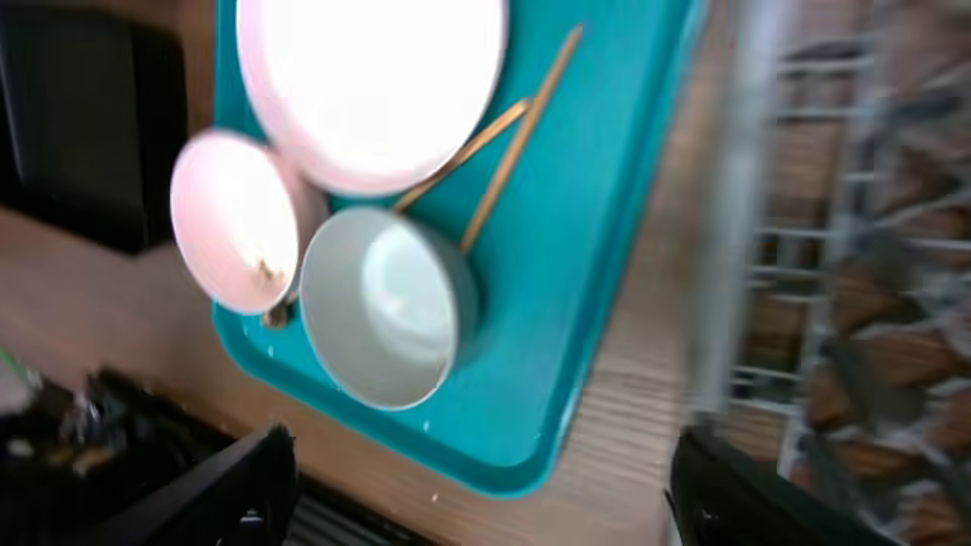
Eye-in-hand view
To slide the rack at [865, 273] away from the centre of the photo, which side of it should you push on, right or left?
Left
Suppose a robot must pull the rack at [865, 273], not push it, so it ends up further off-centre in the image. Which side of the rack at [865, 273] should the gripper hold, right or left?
Right
